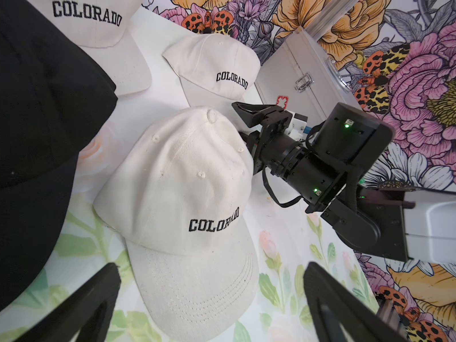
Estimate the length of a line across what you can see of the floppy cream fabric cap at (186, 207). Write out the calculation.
Real size ≈ 24.5 cm
Edge pixels: (146, 131), (242, 314)
Apparent size = sqrt((242 - 146)^2 + (314 - 131)^2) = 207 px
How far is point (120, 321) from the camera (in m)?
0.178
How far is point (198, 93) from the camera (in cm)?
38.0
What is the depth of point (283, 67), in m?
0.495
